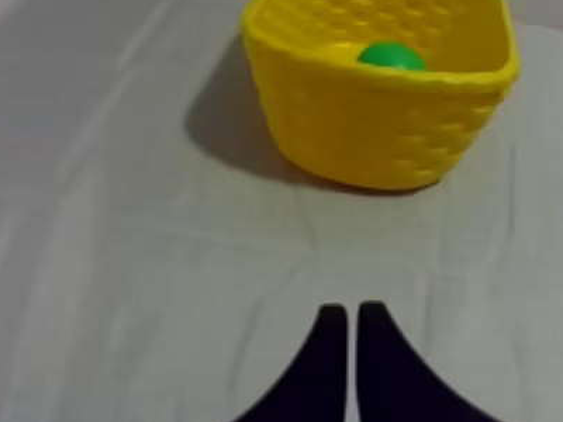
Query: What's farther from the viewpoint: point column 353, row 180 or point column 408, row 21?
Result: point column 408, row 21
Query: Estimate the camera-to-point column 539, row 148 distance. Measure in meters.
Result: approximately 0.457m
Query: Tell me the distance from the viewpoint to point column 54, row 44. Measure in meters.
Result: approximately 0.539m
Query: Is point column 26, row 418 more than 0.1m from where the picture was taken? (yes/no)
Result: yes
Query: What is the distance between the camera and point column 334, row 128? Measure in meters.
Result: approximately 0.360m
